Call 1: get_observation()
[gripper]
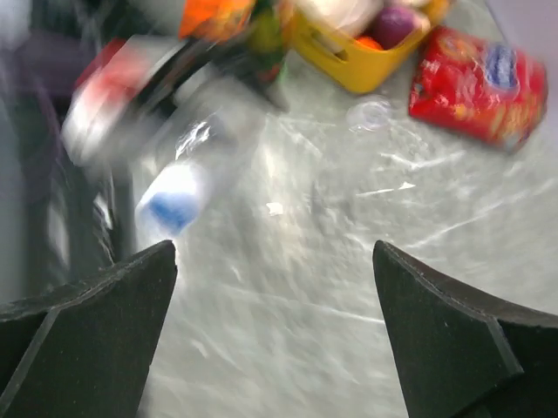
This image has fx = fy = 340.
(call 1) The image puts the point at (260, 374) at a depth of 44.3cm.
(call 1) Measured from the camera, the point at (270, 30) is 49.2cm away.
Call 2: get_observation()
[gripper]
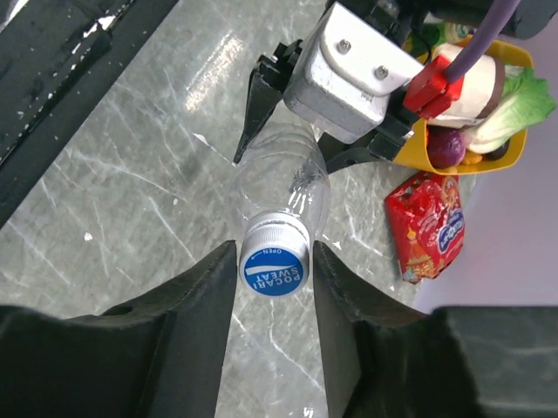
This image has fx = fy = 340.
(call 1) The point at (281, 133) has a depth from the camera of 55.9cm.
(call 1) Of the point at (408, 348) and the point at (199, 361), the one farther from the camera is the point at (199, 361).
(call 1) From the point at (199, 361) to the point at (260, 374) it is 8.2cm.
